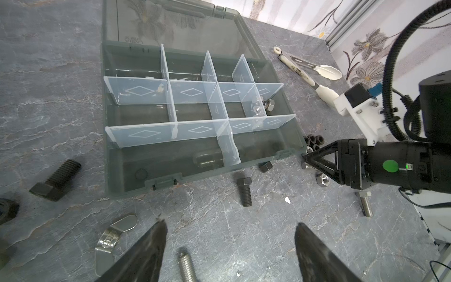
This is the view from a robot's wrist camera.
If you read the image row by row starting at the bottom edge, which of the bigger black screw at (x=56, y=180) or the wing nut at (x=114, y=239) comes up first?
the wing nut

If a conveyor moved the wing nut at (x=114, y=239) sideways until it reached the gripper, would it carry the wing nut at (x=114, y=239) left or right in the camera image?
right

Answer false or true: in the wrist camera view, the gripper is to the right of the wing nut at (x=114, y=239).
true

